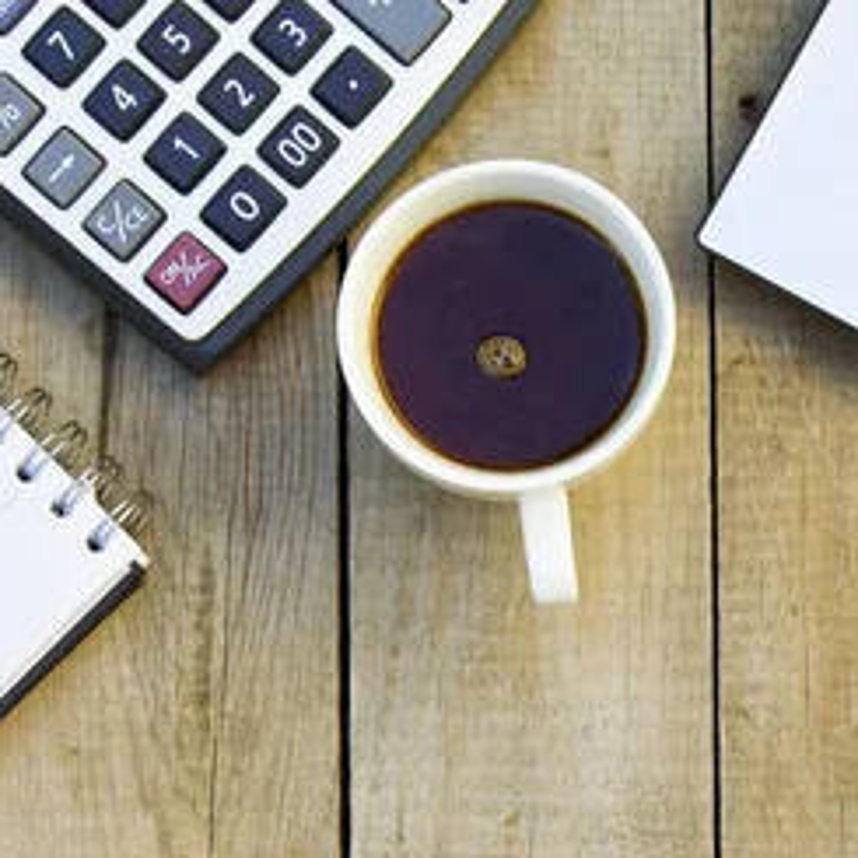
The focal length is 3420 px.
- depth of the white coffee cup (meters): 0.834
- the white coffee cup width estimate (meters): 0.082
